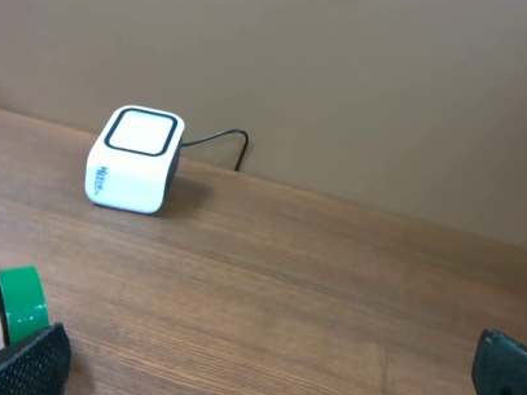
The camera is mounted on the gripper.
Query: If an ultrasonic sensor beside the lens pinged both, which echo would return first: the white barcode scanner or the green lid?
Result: the green lid
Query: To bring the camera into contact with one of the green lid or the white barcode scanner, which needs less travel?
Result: the green lid
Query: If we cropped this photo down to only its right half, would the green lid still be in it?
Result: no
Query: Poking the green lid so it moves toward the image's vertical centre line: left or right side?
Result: left
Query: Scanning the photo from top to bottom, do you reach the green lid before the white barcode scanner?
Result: no
